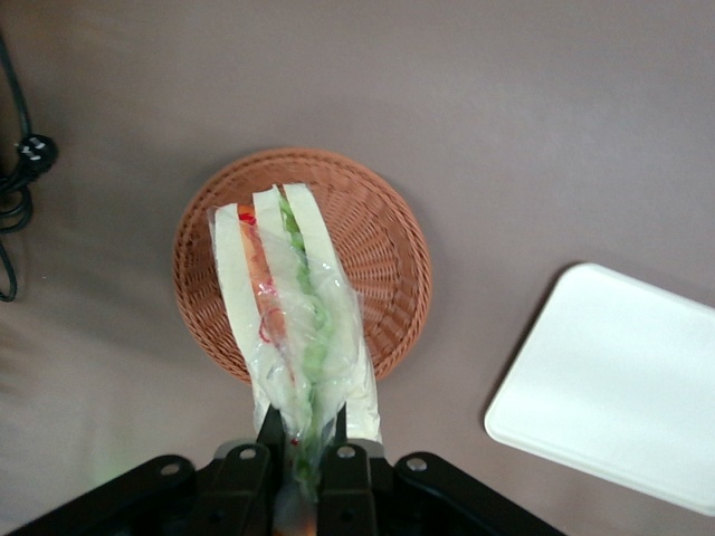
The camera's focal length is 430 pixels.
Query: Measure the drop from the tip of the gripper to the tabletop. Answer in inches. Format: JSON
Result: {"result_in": 14.5}
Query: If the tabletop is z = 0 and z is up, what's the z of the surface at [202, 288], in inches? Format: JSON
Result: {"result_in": 1.4}
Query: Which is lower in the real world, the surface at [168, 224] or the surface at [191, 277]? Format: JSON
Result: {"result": "surface at [168, 224]"}
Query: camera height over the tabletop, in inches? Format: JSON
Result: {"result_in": 20.0}
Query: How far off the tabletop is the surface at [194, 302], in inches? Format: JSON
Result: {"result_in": 1.9}
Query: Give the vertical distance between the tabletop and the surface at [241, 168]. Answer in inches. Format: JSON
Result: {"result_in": 2.1}
